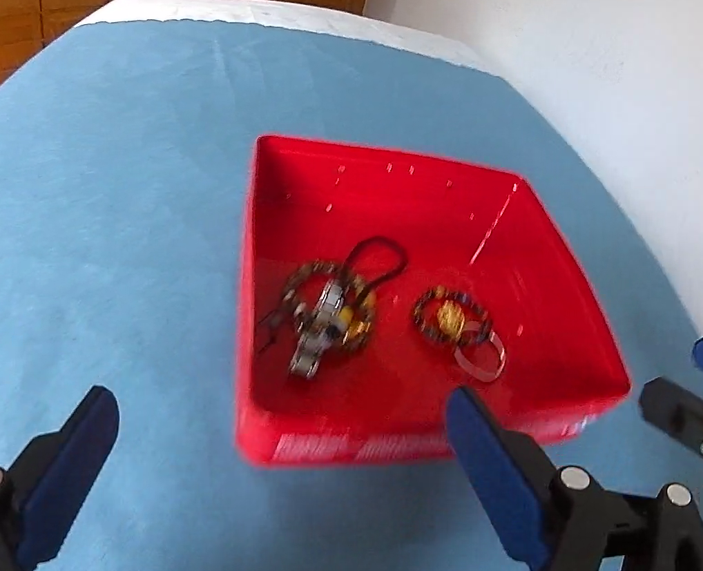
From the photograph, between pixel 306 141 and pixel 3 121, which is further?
pixel 3 121

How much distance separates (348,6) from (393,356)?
255.5cm

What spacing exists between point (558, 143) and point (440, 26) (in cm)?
89.7

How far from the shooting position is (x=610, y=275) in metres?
0.435

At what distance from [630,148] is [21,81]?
975 mm

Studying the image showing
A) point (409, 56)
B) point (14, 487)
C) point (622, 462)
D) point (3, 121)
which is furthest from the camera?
point (409, 56)

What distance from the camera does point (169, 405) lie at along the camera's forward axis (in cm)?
21.6

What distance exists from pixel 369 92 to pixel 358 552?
0.566 m

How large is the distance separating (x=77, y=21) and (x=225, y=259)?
78.23 inches

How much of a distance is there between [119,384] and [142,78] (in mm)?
436

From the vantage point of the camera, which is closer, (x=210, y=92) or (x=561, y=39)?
(x=210, y=92)

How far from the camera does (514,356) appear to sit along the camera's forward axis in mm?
310

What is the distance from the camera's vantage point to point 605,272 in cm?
43.5

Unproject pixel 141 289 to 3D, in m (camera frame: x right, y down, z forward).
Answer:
(-0.140, 0.003, 0.259)

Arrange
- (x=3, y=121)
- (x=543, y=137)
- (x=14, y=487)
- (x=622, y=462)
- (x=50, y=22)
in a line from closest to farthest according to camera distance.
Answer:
(x=14, y=487), (x=622, y=462), (x=3, y=121), (x=543, y=137), (x=50, y=22)

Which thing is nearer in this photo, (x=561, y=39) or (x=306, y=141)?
(x=306, y=141)

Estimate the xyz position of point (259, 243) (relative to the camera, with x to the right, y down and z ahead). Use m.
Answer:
(-0.069, -0.032, 0.315)

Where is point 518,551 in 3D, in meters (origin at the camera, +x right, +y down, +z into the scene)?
(0.036, 0.053, 0.069)

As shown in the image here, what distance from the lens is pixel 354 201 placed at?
36.4 cm

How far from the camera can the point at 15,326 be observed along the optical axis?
0.690 feet

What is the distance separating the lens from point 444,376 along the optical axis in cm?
28.2

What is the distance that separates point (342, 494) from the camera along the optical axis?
0.212m

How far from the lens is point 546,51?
0.790 metres
